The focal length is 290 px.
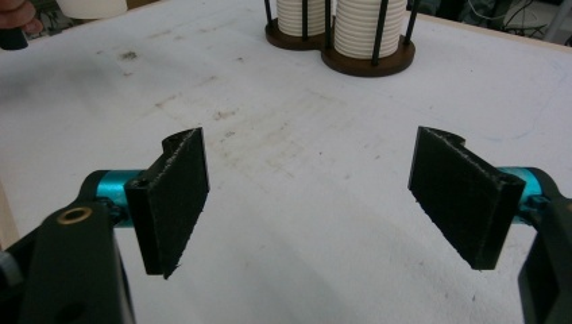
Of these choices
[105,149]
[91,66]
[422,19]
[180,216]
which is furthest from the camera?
[422,19]

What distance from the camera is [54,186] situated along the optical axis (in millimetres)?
229

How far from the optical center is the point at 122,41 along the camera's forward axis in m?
0.43

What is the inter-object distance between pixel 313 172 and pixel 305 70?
0.511 ft

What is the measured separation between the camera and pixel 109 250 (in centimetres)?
5.6

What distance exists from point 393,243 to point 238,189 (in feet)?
0.36

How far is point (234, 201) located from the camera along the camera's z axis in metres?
0.21

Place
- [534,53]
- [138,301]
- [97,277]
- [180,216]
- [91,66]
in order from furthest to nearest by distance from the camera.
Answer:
[91,66] > [534,53] > [138,301] > [180,216] > [97,277]

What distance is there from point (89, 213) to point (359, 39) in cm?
30.2

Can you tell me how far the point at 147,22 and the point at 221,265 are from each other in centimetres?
45.9

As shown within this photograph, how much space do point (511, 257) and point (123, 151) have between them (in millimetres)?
291

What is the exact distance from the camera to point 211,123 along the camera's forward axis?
10.79 inches

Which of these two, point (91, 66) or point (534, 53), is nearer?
point (534, 53)

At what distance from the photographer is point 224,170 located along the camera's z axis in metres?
0.23

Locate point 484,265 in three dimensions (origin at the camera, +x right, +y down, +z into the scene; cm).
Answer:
(5.2, 2.7, 7.6)

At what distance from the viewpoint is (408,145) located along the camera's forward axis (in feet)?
0.78

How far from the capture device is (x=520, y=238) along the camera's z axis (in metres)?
0.17

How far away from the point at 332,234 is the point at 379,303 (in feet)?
0.15

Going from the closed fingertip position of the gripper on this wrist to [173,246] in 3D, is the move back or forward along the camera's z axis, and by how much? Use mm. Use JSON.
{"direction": "back", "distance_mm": 32}

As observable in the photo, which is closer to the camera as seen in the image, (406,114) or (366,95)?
(406,114)

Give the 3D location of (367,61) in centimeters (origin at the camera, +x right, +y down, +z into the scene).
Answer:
(8.8, -10.7, 31.4)

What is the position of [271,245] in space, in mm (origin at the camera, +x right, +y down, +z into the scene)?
(-9, 52, 182)

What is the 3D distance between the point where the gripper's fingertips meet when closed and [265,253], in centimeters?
8.5

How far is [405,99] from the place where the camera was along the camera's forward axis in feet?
0.92

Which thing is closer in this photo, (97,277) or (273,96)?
(97,277)

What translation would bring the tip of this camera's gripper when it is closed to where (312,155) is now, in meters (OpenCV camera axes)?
(0.012, -0.011, 0.122)

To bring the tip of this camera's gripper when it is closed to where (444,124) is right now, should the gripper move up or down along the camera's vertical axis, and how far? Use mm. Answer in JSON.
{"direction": "up", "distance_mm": 38}
